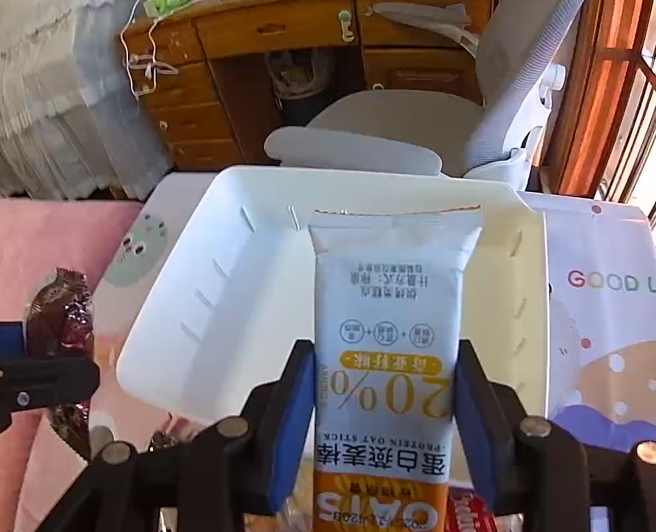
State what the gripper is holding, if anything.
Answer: The gripper is holding a white and orange packaged snack bar upside down between its jaws.
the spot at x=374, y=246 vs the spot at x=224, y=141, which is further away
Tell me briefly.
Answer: The farther one is the spot at x=224, y=141.
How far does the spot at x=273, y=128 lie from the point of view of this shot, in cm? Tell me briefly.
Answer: Its depth is about 153 cm.
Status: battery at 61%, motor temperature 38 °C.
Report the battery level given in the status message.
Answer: 61%
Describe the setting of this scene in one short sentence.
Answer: It is a room with a wooden desk and a grey chair behind a table with a patterned, pastel cover.
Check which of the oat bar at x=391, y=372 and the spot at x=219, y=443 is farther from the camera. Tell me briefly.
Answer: I think the oat bar at x=391, y=372.
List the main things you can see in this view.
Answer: snack bar, white tray, wrapped snacks, office chair, wooden desk, bin
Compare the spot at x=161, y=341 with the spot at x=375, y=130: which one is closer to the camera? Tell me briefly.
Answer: The spot at x=161, y=341 sits closer.
